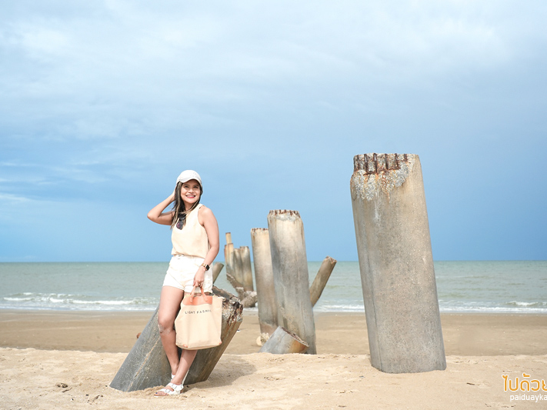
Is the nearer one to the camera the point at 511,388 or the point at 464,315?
the point at 511,388

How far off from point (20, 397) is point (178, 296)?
1.45 metres

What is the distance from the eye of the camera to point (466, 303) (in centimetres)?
1713

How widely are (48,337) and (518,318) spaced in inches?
454

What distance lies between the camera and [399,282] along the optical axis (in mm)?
3844

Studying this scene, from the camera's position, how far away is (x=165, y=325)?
3759 millimetres

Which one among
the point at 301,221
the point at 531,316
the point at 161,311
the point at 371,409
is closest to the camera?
the point at 371,409

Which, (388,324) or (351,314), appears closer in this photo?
(388,324)

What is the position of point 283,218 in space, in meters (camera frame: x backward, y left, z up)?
(-7.16, -0.15, -0.21)

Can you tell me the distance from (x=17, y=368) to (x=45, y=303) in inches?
592

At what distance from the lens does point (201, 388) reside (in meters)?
3.96

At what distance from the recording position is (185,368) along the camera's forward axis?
3814 millimetres

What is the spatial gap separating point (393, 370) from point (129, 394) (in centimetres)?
215

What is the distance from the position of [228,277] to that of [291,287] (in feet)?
36.4

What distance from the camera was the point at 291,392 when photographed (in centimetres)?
367

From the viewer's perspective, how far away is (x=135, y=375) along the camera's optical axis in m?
3.97

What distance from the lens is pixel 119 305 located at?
59.2 feet

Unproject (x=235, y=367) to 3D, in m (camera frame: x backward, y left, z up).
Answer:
(-4.85, 0.39, -1.65)

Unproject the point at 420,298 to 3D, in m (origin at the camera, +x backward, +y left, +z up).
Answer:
(-3.86, -1.19, -0.76)

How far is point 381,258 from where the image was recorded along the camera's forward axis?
12.8 feet

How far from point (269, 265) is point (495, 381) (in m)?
5.33

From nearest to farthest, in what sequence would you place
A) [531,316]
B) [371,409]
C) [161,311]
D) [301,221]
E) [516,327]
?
[371,409], [161,311], [301,221], [516,327], [531,316]
